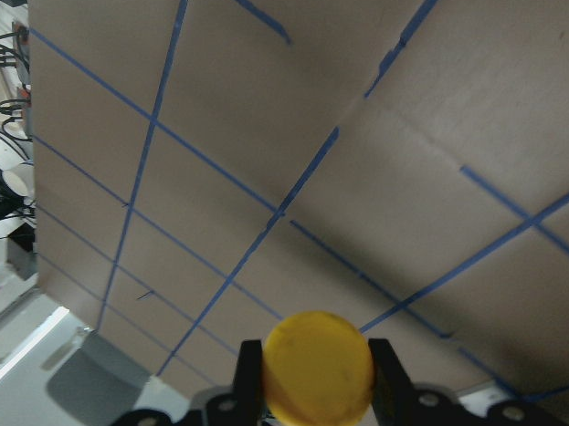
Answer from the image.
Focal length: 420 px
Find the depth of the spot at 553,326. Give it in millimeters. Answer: Maybe 565mm.
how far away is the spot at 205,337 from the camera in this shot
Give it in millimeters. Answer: I'd say 1044mm.
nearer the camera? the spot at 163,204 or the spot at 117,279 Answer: The spot at 163,204 is nearer.
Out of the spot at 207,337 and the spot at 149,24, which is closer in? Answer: The spot at 149,24 is closest.
